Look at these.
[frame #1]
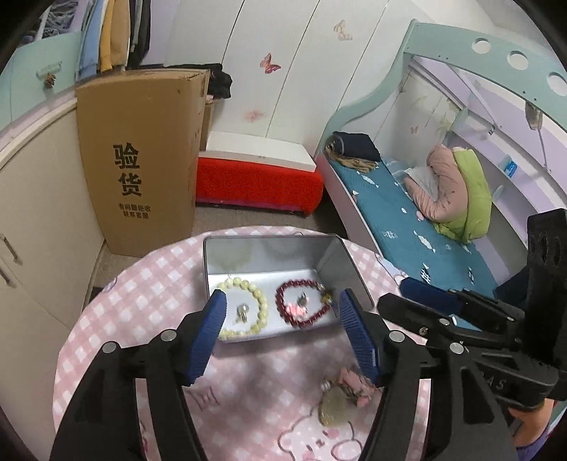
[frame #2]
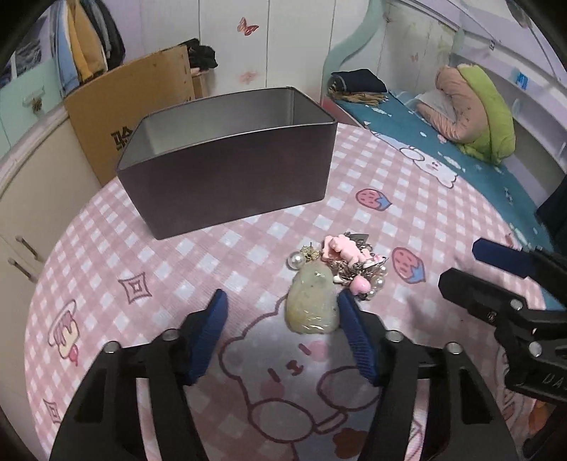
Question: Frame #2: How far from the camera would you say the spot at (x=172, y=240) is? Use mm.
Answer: 152 mm

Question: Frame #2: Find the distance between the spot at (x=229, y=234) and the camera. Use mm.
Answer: 156 mm

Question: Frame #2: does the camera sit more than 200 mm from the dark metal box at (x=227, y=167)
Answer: no

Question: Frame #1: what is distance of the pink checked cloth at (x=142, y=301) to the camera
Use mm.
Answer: 188 mm

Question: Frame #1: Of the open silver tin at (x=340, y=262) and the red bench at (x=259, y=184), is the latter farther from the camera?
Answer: yes

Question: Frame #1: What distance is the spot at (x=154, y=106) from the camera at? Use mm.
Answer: 483 mm

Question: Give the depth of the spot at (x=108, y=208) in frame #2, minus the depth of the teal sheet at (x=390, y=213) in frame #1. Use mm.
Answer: -921 mm

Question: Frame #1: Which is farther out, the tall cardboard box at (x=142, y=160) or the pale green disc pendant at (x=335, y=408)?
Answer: the tall cardboard box

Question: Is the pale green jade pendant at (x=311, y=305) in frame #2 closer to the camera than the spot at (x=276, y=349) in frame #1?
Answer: yes

